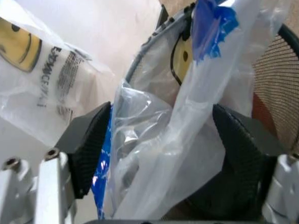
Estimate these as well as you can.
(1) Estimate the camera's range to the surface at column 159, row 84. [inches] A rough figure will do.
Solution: 11
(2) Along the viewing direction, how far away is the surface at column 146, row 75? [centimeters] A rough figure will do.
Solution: 26
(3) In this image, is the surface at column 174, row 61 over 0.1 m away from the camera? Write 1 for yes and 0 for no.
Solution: 1
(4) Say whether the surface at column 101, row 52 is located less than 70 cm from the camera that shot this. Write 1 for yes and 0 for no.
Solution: 1
